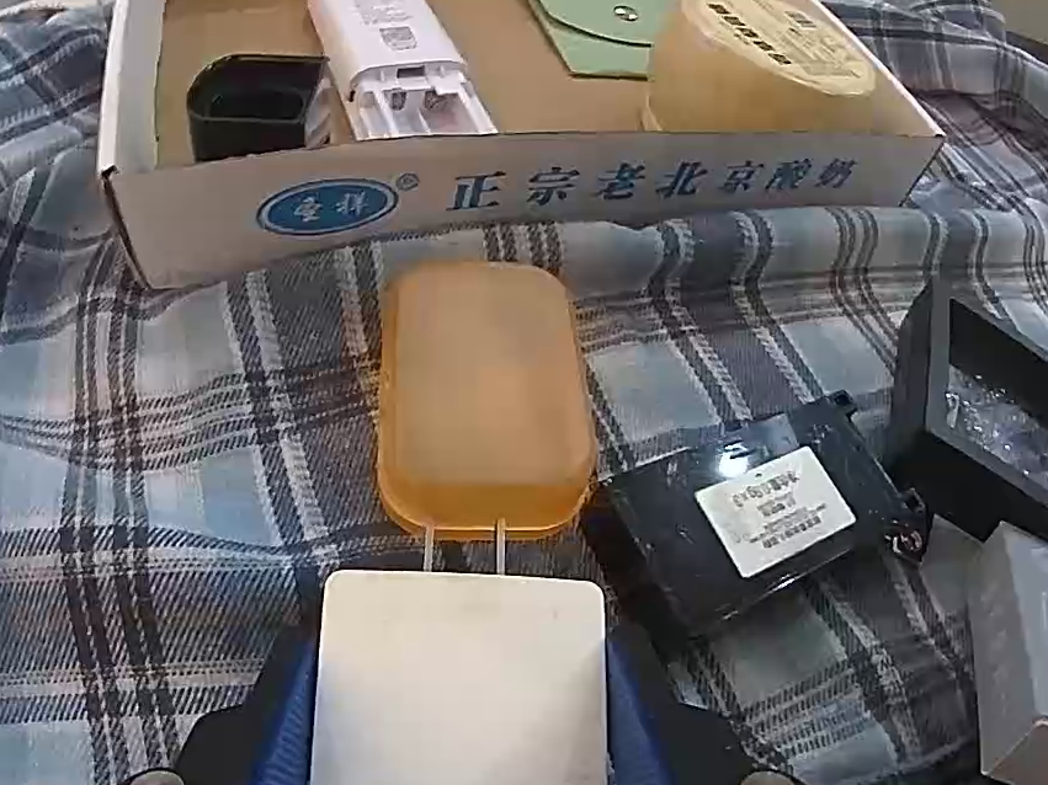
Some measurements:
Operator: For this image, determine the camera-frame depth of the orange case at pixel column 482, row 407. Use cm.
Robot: 14.0
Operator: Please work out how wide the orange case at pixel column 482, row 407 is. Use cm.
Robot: 4.1
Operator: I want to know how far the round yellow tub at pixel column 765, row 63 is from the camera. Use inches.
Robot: 6.9
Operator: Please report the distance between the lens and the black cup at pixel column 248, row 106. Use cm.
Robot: 15.0
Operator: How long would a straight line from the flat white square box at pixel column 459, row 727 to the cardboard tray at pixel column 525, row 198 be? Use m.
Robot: 0.122
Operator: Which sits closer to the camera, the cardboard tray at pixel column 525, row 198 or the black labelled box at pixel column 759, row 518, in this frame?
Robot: black labelled box
